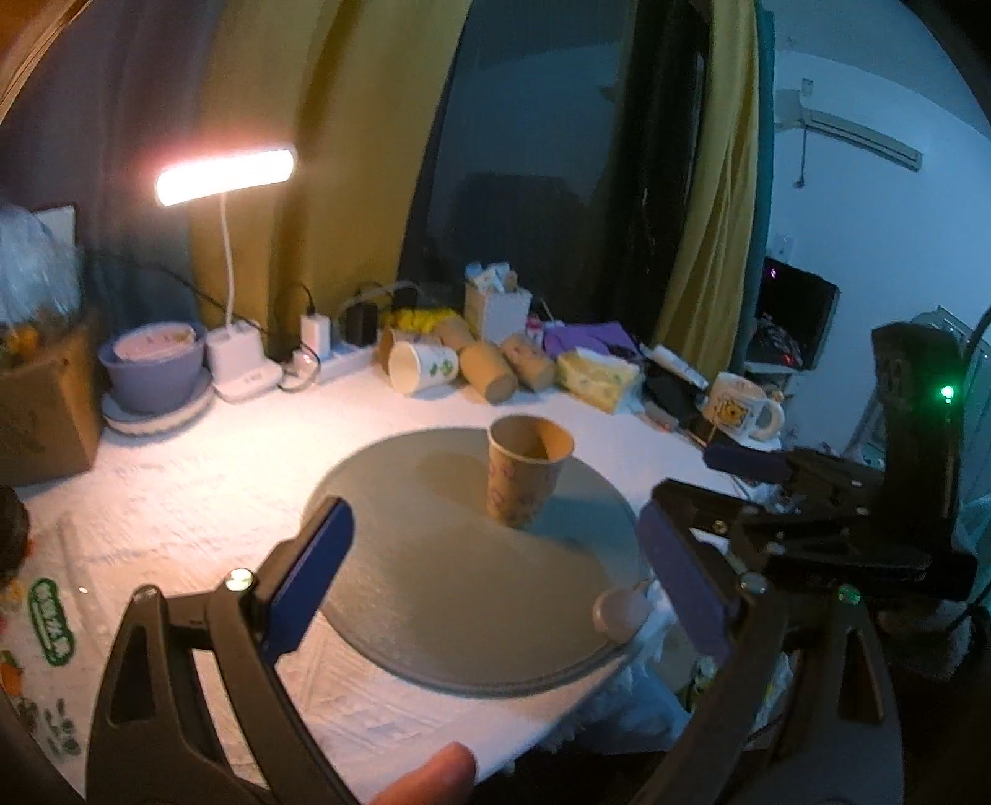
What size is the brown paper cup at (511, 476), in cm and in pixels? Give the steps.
Actual size ~ 10.3 cm
Endpoints: (492, 517), (541, 417)
Size in the image = sqrt((541 - 492)**2 + (517 - 417)**2) = 111 px
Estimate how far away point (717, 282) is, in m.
1.080
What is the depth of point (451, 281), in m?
0.781
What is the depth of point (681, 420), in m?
0.554
